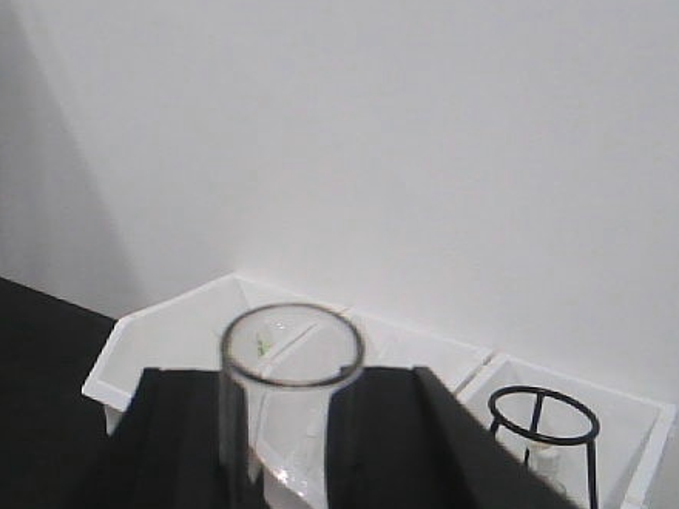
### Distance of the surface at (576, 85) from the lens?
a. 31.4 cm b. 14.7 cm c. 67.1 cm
c

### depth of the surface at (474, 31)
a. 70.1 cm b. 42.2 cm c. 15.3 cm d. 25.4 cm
a

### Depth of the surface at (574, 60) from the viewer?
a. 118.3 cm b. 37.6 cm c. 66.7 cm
c

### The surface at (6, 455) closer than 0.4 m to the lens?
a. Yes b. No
b

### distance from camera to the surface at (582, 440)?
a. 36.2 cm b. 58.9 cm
b

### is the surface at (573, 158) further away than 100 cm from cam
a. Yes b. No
b

